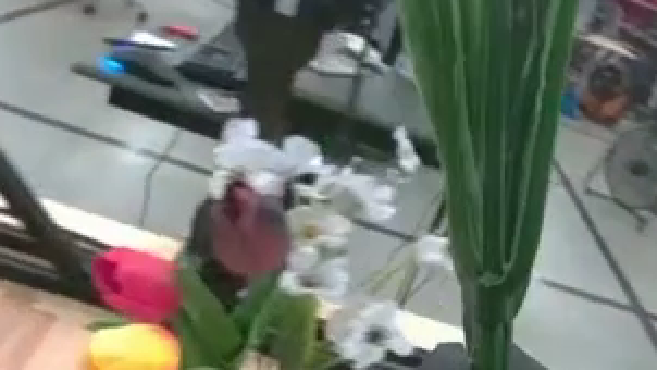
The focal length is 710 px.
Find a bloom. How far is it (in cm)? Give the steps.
Position in the image: (131, 275)
Endpoints: (94, 285), (175, 285)
Span in the image = 175 - 94 = 81 px
Physical span ~ 3.7 cm
Depth = focal length * physical span / span in the image = 710 * 3.7 / 81 = 32.4 cm
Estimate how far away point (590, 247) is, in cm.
394.1
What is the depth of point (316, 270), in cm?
33.9
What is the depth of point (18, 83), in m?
3.186
